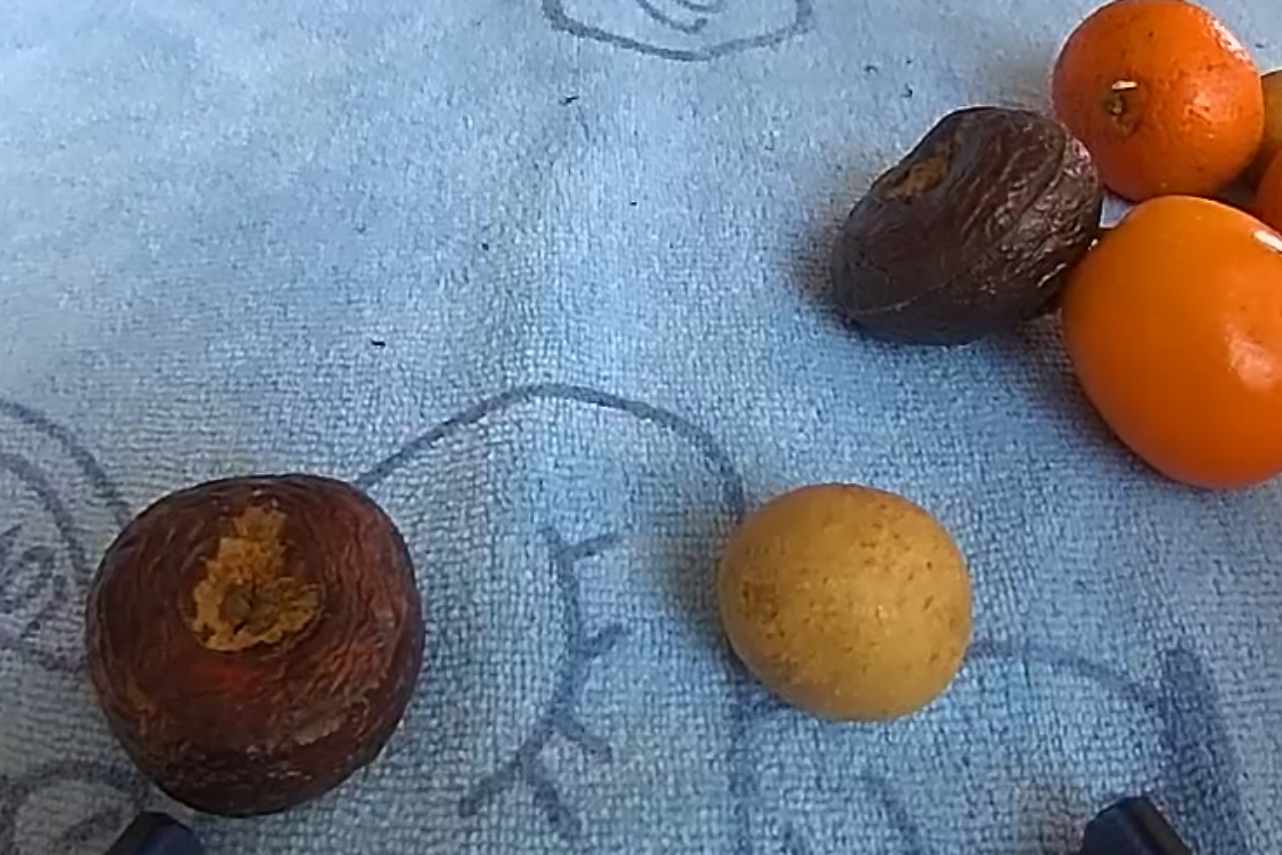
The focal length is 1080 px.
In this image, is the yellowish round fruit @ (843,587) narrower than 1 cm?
No
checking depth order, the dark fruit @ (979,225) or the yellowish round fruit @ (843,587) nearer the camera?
yellowish round fruit
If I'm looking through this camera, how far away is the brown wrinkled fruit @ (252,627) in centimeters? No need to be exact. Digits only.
11
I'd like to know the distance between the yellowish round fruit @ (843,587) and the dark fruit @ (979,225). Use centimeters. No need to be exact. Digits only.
6
